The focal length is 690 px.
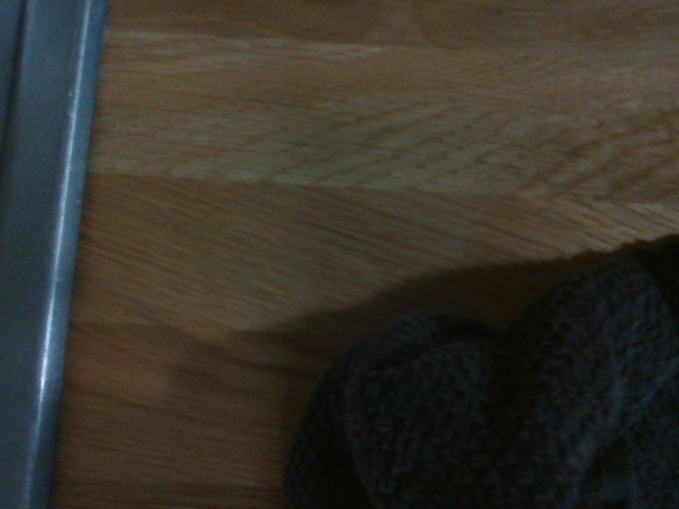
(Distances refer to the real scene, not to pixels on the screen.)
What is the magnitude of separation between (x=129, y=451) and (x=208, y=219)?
82mm

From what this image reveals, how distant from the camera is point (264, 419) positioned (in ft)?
0.77

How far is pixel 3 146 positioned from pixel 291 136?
0.10m

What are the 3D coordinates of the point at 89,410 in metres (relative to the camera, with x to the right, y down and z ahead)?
(-0.084, 0.053, 0.235)

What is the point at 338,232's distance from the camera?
9.50 inches

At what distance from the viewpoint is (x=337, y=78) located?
0.811 feet

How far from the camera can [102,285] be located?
23.9cm

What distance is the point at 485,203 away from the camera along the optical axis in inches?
9.56

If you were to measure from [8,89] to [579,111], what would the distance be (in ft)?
0.66

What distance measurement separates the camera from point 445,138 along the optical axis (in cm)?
24.5

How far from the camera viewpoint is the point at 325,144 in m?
0.24

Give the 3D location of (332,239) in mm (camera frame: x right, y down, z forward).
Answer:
(-2, -5, 241)

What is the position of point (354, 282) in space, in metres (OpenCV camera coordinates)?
(0.005, 0.010, 0.239)

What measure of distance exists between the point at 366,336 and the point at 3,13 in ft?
0.56

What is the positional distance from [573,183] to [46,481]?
203 millimetres

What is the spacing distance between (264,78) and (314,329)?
0.09 m

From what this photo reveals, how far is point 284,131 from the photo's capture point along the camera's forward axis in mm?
245

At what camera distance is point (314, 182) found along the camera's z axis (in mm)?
243
